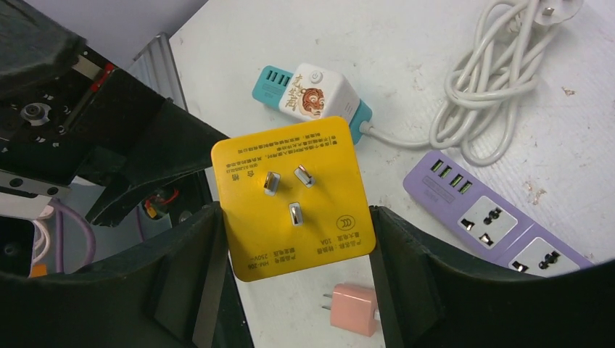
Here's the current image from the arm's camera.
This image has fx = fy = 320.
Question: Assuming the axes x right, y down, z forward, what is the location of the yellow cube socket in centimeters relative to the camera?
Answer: (-0.3, 1.8, 12.4)

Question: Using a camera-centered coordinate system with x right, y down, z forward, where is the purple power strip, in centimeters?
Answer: (15.8, 4.6, 26.2)

